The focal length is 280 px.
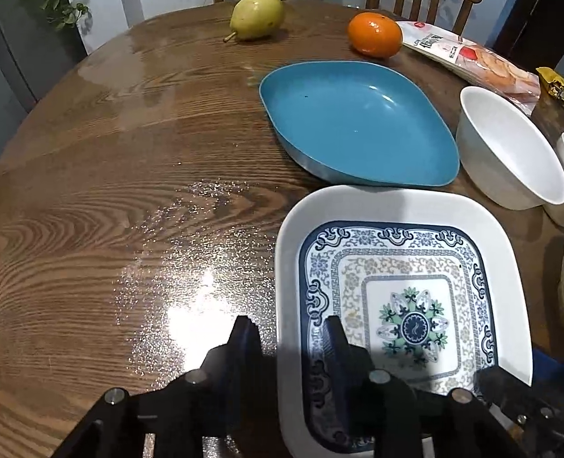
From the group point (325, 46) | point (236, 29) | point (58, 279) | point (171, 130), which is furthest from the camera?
point (325, 46)

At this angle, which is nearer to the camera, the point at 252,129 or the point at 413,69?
the point at 252,129

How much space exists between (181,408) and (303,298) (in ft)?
0.264

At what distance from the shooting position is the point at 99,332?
116 mm

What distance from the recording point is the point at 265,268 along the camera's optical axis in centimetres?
13.7

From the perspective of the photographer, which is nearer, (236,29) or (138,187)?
(138,187)

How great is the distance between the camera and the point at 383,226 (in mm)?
147

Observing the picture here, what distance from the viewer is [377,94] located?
0.195 metres

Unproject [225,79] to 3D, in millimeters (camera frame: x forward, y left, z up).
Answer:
(212, 49, 131)

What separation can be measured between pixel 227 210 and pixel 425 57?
1.069 feet

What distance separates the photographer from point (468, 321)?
0.406 ft

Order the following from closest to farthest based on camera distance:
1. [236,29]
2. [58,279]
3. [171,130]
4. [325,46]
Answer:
1. [58,279]
2. [171,130]
3. [236,29]
4. [325,46]

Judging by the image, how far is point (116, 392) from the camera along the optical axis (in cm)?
6.3

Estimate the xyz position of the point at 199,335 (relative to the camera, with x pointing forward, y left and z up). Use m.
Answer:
(0.120, 0.040, -0.050)

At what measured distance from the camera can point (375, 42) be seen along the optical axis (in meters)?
0.220

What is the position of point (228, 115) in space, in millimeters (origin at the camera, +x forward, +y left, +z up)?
(189, 39, 84)

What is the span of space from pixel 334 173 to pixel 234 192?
57mm

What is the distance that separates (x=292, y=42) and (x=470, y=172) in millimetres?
223

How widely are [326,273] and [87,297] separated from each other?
0.440 feet

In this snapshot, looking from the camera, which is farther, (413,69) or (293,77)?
(413,69)

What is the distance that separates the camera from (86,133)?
185mm

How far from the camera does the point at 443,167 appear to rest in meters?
0.156

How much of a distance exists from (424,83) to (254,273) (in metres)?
0.260
